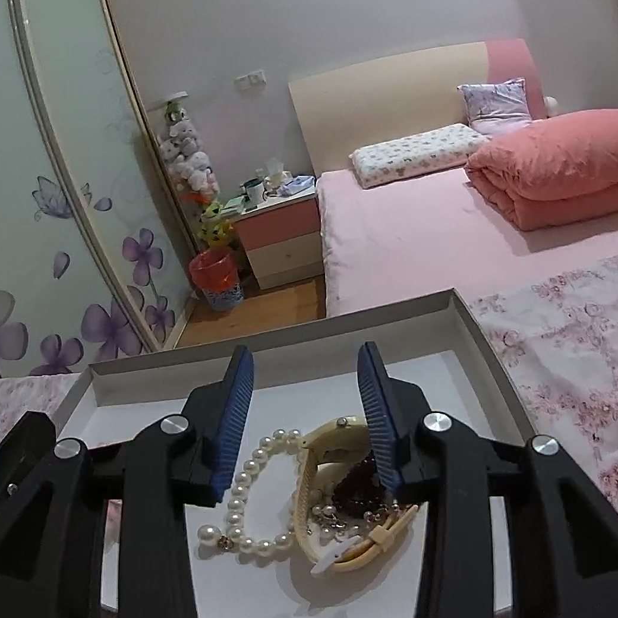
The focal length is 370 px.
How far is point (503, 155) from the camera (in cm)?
95.2
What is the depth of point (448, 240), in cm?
100.9
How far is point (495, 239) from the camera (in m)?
0.931
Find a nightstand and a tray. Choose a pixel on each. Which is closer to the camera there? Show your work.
Nightstand: at (278, 233), depth ≈ 185.8 cm
Tray: at (430, 341), depth ≈ 24.2 cm
Compare the depths: 24.2 < 185.8
Closer: tray
